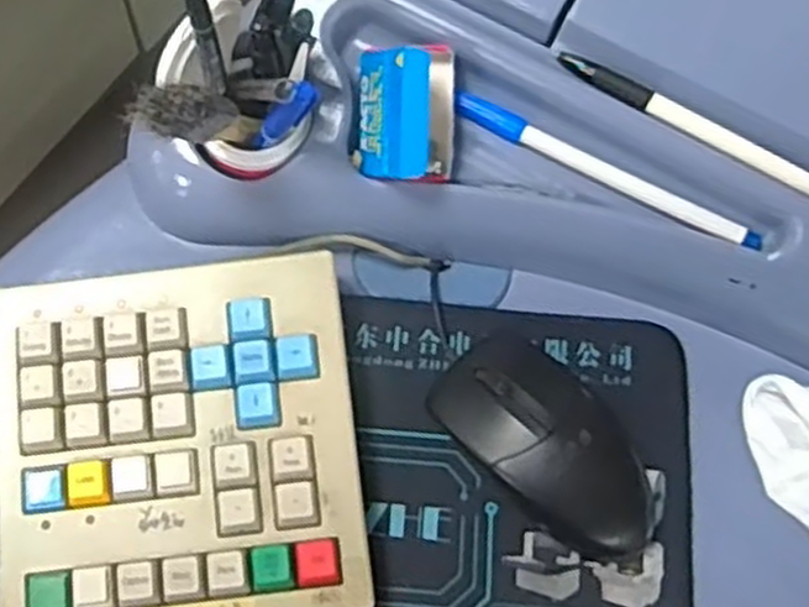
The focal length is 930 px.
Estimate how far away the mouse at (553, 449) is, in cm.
41.4
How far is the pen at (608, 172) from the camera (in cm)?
42.1
